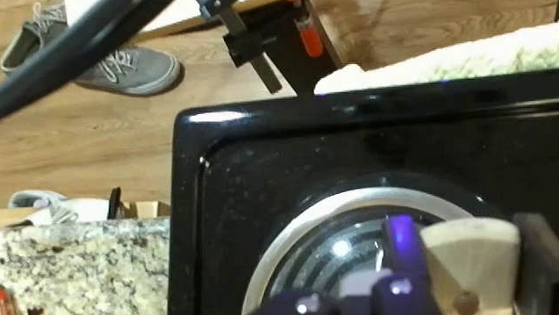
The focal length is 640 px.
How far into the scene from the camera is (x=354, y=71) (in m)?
0.505

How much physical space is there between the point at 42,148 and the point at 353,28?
76.5cm

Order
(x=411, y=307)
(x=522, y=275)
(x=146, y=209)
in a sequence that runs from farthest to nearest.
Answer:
(x=146, y=209)
(x=522, y=275)
(x=411, y=307)

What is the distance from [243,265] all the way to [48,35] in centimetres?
128.4

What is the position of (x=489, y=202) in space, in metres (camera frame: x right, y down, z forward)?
(0.129, 0.027, 0.383)

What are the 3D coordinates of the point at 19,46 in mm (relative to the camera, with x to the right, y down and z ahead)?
(-590, -252, 1578)

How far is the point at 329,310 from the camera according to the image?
0.119 metres

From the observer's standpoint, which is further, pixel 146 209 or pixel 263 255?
pixel 146 209

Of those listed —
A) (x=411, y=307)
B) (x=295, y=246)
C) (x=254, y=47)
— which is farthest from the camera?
(x=254, y=47)

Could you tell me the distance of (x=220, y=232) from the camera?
42.9 cm

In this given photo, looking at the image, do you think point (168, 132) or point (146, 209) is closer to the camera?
point (146, 209)

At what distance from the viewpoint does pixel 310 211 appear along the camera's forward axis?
0.396 metres

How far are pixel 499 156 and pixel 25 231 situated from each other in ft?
1.231

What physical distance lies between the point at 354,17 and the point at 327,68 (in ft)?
1.700

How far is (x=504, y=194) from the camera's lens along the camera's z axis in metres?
0.382

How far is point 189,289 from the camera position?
0.419 metres

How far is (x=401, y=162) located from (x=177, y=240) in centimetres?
15.5

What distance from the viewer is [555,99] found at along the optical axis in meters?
0.383

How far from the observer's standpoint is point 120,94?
5.043ft

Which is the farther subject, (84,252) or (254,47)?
(254,47)

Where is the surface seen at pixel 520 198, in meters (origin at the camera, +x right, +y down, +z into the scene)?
(0.147, 0.025, 0.379)

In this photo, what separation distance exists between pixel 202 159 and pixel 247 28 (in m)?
0.305

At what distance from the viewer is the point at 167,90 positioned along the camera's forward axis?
1.504 m
